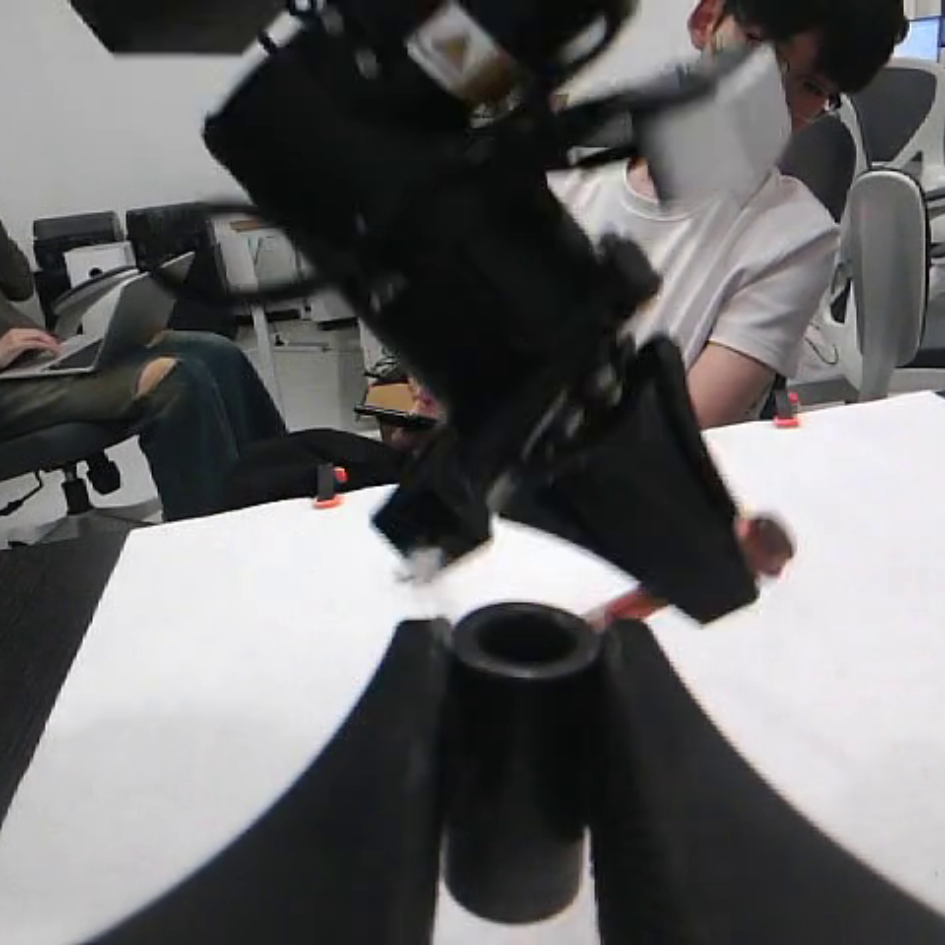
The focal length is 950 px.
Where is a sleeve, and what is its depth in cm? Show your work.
Location: (760, 323)
Opposite edges: (750, 358), (801, 231)
Size in pixels = √((801 − 750)² + (358 − 231)²) = 137 px
Physical size ≈ 13.9 cm
Distance from the camera = focal length × physical size ÷ size in pixels = 950 × 13.9 ÷ 137 = 96.4 cm
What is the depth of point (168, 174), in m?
3.671
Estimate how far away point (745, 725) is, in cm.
38.9
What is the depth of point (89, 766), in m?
0.408
